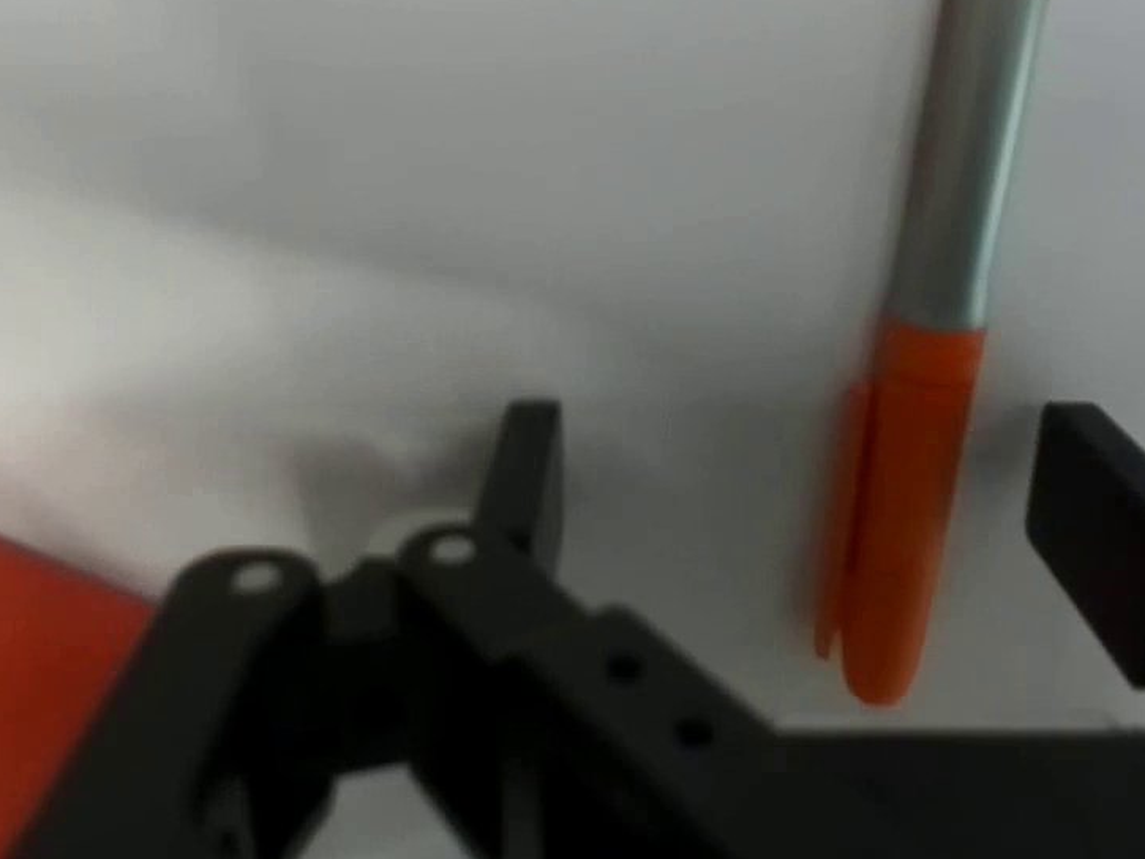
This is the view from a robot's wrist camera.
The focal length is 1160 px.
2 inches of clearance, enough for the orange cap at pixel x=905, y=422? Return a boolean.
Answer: True
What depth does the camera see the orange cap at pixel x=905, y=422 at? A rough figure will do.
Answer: Somewhere near 16 centimetres.
